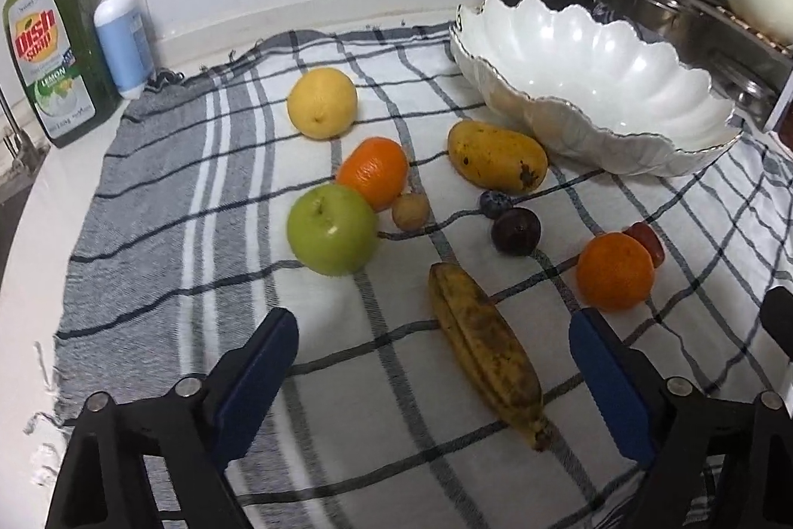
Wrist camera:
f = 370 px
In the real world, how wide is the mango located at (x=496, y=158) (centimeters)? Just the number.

4.3

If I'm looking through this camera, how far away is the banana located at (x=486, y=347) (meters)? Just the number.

0.154

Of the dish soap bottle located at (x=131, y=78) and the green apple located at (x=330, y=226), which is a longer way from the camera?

dish soap bottle

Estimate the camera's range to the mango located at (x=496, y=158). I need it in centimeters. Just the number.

23.0

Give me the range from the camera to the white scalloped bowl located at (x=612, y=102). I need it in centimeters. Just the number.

35.5

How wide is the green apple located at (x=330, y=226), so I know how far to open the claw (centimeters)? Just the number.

4.7

